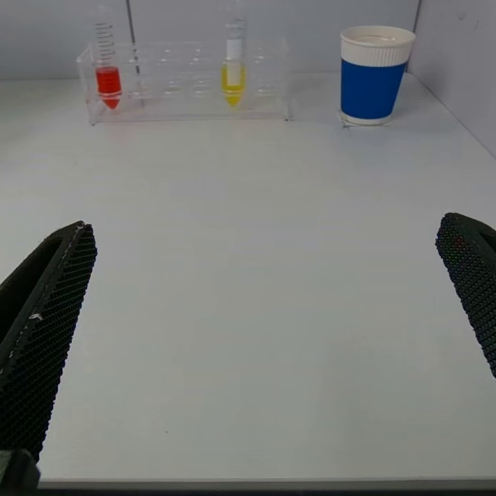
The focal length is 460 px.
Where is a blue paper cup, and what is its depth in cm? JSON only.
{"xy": [375, 47], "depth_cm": 45.4}
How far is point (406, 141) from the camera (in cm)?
48.2
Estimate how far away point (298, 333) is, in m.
0.280
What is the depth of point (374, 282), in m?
0.314
